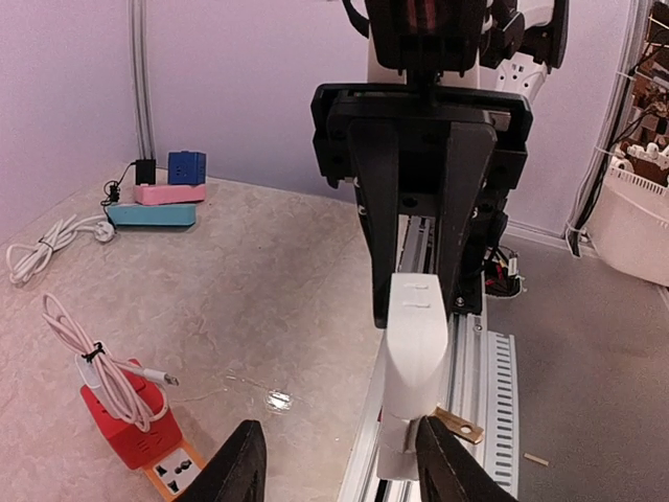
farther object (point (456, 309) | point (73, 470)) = Point (456, 309)
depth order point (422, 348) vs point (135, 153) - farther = Point (135, 153)
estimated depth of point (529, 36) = 35.6 cm
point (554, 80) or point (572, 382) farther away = Point (554, 80)
